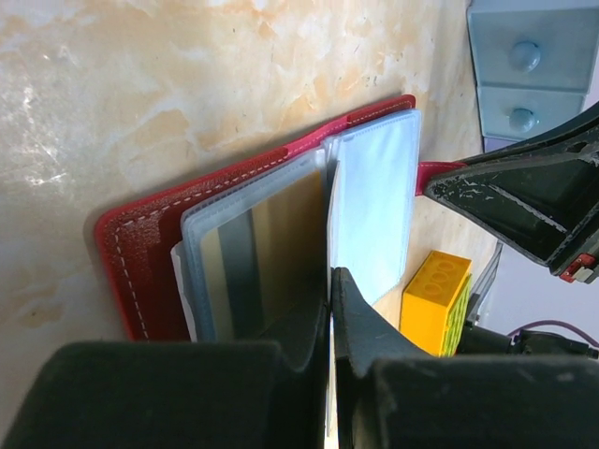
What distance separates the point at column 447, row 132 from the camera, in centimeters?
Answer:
27.6 cm
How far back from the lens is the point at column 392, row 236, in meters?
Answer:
0.198 m
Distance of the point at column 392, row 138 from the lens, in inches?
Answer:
6.9 in
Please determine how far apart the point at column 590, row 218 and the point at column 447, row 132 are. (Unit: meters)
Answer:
0.115 m
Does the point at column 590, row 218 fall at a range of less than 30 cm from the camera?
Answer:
Yes
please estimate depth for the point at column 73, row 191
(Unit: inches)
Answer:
3.2 in
